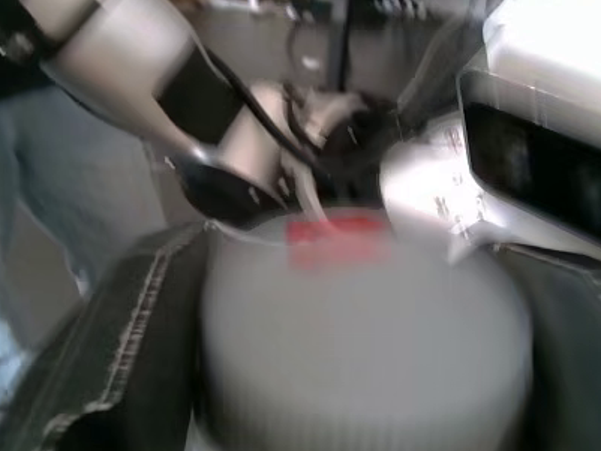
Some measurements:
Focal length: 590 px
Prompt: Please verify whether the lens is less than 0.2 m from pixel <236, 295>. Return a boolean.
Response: True

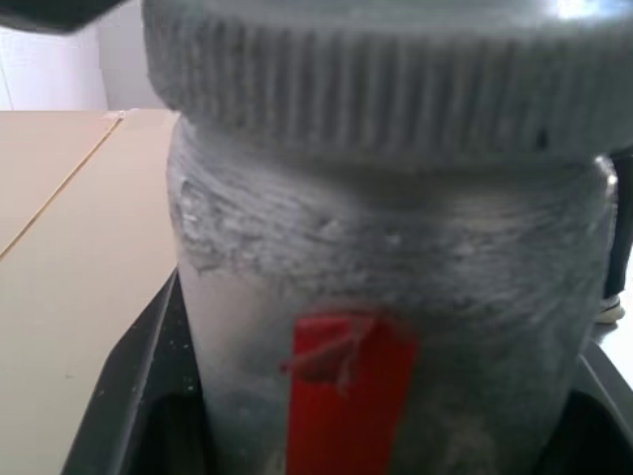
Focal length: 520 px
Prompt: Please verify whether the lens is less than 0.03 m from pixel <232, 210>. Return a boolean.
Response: False

